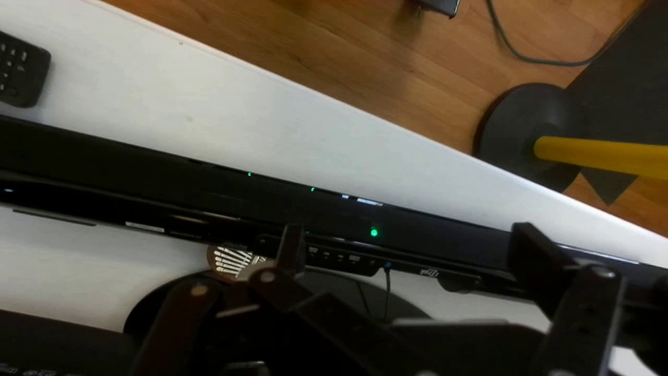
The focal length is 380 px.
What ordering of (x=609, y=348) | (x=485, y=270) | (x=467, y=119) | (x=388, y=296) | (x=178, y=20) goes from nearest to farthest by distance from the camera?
1. (x=609, y=348)
2. (x=485, y=270)
3. (x=388, y=296)
4. (x=178, y=20)
5. (x=467, y=119)

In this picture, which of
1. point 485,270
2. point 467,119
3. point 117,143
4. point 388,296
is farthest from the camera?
point 467,119

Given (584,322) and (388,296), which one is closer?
(584,322)

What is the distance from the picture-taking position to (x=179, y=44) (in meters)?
0.365

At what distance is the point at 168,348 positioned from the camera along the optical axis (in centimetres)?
8.6

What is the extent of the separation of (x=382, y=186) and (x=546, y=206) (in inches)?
8.24

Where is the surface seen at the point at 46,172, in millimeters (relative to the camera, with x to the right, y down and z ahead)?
(-227, -14, 300)

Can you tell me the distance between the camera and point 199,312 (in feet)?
0.325

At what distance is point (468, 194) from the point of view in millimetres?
446

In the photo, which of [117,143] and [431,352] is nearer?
[431,352]

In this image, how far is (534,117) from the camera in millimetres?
1081

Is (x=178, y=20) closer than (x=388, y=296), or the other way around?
(x=388, y=296)

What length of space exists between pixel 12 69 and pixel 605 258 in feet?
2.104

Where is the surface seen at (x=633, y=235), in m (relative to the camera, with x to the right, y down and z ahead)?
(0.385, 0.059, 0.496)

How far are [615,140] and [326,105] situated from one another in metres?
1.126

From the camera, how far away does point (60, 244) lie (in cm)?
38.7

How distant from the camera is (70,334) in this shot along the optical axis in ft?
1.145

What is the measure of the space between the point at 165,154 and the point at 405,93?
80.5 cm

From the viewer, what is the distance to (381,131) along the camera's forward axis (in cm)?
41.4

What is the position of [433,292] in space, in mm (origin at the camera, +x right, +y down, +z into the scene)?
(118, 124, 463)

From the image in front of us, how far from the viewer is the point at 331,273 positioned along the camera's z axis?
0.437 metres

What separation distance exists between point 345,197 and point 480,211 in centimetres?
18.0

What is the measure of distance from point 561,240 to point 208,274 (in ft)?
1.397
